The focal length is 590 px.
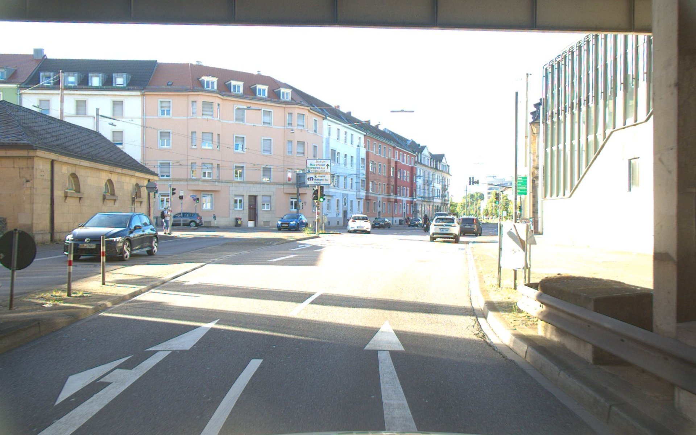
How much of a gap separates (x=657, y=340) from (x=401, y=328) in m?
3.85

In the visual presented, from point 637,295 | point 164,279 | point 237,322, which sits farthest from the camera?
point 164,279

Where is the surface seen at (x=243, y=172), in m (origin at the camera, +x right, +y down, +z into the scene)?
(-13.50, -4.77, 71.28)

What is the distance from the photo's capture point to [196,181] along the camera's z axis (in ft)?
220

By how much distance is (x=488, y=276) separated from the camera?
1357cm

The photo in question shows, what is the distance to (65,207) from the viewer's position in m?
25.5

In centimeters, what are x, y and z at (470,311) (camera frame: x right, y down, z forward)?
(185, 147, 925)

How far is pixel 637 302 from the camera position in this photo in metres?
5.62

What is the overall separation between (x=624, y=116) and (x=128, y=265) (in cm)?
2008

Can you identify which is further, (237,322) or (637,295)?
(237,322)

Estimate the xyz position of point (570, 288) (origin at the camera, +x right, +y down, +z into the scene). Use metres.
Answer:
(2.33, 0.76, 6.27)

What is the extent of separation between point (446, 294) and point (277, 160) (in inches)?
2519

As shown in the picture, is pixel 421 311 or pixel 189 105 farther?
pixel 189 105

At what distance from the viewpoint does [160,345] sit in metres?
6.79

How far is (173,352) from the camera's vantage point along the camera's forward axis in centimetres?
650

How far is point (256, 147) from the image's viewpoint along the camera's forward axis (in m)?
72.0

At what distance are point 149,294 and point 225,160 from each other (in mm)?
60157

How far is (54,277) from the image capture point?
13.5m

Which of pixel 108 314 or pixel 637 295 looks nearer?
pixel 637 295

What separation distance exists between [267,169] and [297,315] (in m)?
65.5

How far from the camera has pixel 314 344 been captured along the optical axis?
6.81m

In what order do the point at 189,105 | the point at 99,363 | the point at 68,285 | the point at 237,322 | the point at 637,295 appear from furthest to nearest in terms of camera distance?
1. the point at 189,105
2. the point at 68,285
3. the point at 237,322
4. the point at 99,363
5. the point at 637,295

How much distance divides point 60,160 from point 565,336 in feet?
77.3
